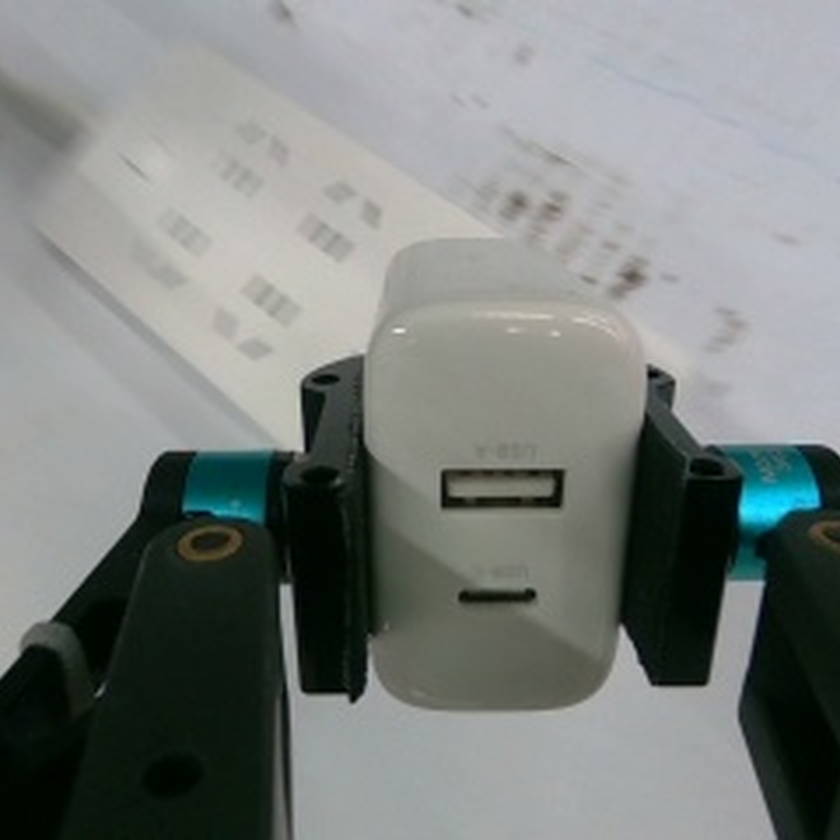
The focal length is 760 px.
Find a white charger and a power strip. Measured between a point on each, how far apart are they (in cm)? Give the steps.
White charger: pixel (505, 376), depth ~ 8.7 cm
Power strip: pixel (229, 215), depth ~ 24.1 cm
Gap in the image plane ~ 9.0 cm
Depth gap = 24.1 - 8.7 = 15.4 cm
Total distance = sqrt(gap in the image plane**2 + depth gap**2) = sqrt(9.0**2 + 15.4**2) = 17.8 cm
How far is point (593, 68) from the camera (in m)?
0.26
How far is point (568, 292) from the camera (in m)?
0.09
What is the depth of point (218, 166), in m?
0.25
